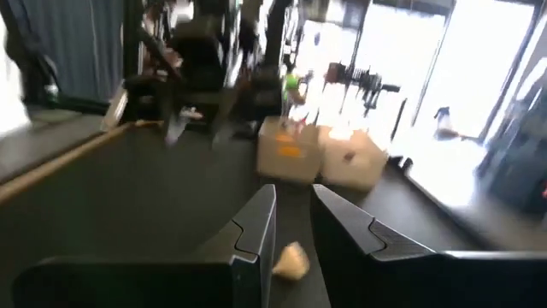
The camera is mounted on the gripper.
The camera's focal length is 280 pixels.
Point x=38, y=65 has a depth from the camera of 28.9 inches.
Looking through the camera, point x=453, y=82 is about 131.2 inches away.
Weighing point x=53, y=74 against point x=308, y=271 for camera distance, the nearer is point x=308, y=271.
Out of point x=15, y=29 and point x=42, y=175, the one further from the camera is point x=15, y=29.
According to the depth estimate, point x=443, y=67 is 130.5 inches from the camera.
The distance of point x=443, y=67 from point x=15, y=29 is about 151.2 inches.
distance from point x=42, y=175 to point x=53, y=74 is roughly 19.3 inches
